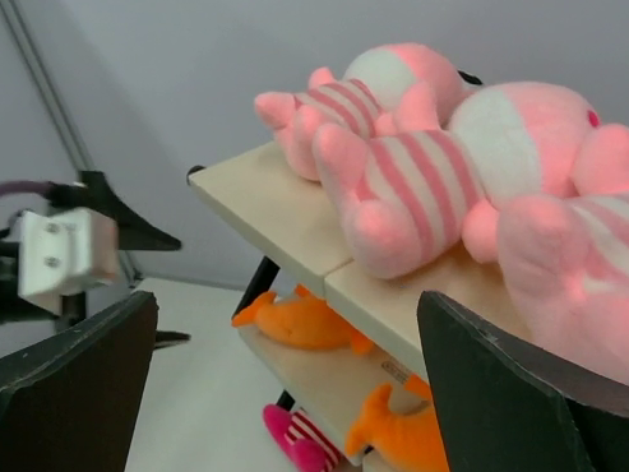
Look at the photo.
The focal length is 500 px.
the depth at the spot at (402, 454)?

39 cm.

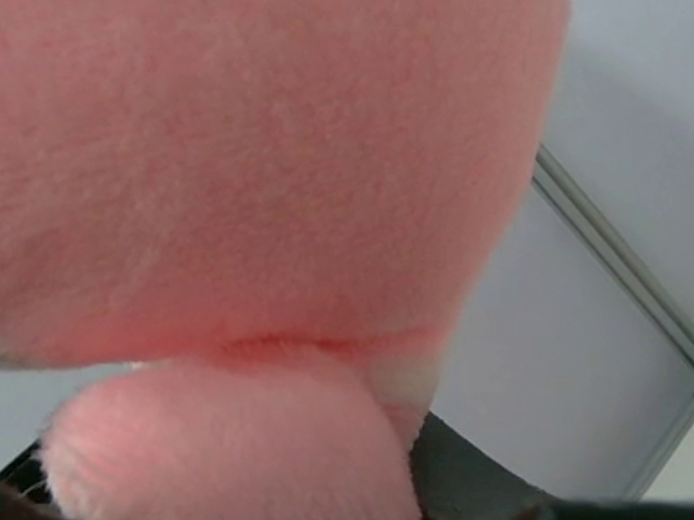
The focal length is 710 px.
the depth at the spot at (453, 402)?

83 cm.

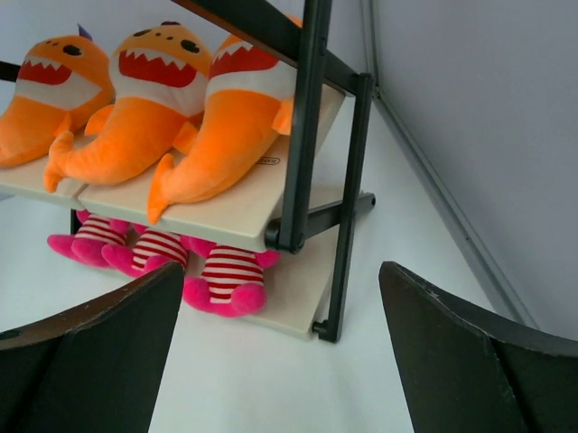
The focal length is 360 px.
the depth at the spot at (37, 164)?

44 cm.

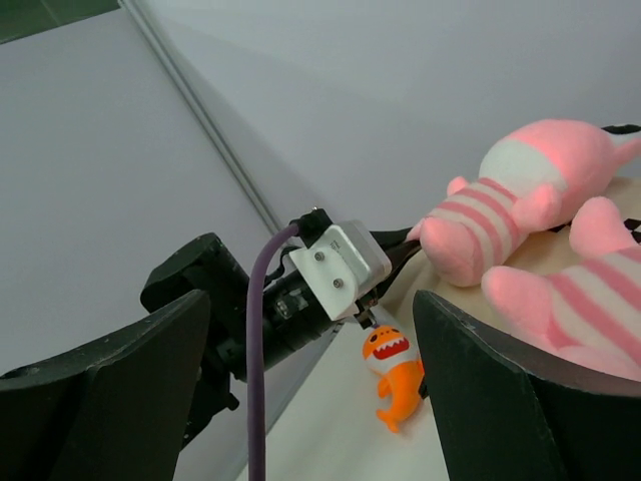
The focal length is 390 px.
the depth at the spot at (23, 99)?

70 cm.

